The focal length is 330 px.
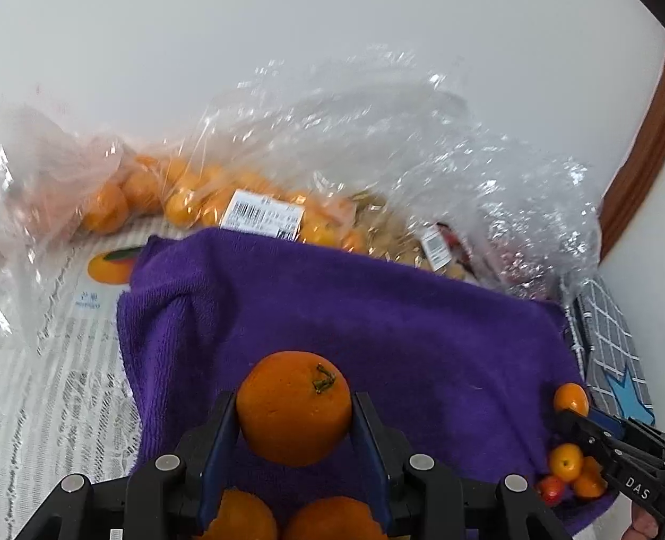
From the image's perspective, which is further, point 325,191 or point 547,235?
point 547,235

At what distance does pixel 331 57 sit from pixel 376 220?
6.46 inches

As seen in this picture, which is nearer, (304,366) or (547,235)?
(304,366)

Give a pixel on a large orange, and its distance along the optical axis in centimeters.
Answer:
[293,408], 9.6 centimeters

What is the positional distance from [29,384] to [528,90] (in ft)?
1.834

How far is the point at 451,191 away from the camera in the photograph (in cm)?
31.4

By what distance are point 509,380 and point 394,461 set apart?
0.214 metres

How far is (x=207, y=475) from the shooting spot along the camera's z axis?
65 millimetres

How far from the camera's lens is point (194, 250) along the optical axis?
0.562 feet

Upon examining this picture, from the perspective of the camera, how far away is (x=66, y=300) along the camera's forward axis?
152 millimetres

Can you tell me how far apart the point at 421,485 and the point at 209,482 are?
53 millimetres

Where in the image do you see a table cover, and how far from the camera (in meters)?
[34, 373], 0.111 meters

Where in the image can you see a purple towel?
(352, 309)

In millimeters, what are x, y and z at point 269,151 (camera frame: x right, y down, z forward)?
(-52, -104, 267)

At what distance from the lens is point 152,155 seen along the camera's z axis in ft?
0.805

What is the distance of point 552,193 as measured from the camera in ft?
0.912

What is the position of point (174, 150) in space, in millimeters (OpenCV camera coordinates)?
(-131, -108, 245)

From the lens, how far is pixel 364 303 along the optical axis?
9.12 inches

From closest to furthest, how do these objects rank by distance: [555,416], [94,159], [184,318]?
[184,318] → [94,159] → [555,416]

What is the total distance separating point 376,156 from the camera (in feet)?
0.992
